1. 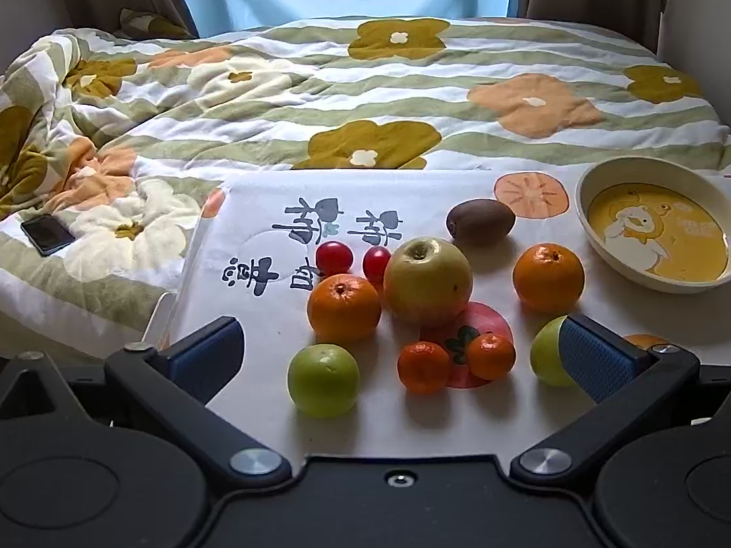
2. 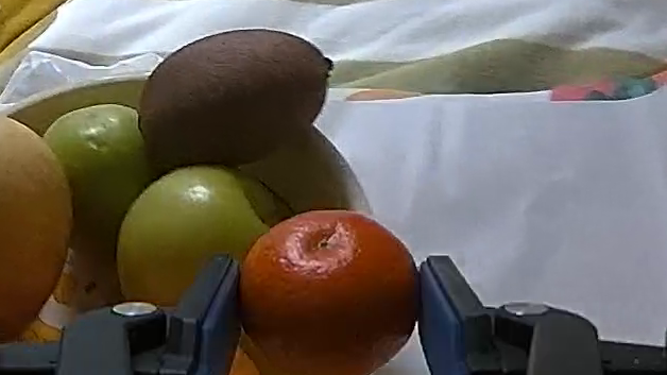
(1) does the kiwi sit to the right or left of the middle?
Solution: left
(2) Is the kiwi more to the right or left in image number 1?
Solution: right
